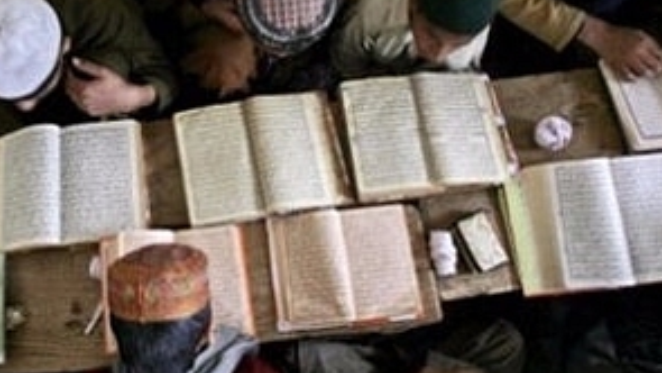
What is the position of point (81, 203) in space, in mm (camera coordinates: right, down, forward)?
(-547, 39, 1687)

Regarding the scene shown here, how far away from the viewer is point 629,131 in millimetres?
1952

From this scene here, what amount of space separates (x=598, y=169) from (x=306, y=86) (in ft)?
2.32

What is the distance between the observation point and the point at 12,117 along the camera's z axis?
2.59 metres

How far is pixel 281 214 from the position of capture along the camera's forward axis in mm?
1746

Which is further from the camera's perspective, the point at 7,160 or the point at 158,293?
the point at 7,160

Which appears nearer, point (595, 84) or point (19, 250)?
point (19, 250)

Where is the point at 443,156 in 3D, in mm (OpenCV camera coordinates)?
(240, -69, 1797)

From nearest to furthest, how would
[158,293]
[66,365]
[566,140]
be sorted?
1. [158,293]
2. [66,365]
3. [566,140]

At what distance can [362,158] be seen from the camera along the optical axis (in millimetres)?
1789

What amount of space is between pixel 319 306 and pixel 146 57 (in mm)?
812

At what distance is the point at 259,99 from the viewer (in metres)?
1.81

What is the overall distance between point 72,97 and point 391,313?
929 mm

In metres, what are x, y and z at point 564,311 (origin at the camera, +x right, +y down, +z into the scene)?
(0.59, 0.32, 2.19)

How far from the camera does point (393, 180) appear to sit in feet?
5.81

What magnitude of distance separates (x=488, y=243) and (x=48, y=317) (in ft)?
3.18

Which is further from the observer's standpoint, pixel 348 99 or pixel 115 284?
pixel 348 99

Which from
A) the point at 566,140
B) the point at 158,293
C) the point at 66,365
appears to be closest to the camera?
the point at 158,293

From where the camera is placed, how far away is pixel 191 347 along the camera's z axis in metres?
1.41

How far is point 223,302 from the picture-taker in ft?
5.54

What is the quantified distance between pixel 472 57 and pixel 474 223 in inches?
16.6

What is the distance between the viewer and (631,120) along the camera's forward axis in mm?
1962

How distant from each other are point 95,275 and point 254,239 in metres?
0.36
